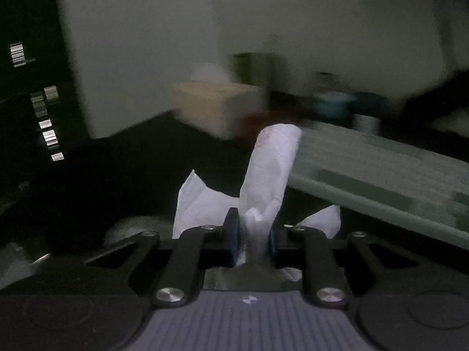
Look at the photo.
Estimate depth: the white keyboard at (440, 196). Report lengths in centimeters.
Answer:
25.5
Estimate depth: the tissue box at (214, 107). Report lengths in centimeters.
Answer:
44.9
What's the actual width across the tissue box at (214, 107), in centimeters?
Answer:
9.7
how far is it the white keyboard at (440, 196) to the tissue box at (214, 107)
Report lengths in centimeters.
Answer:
35.9
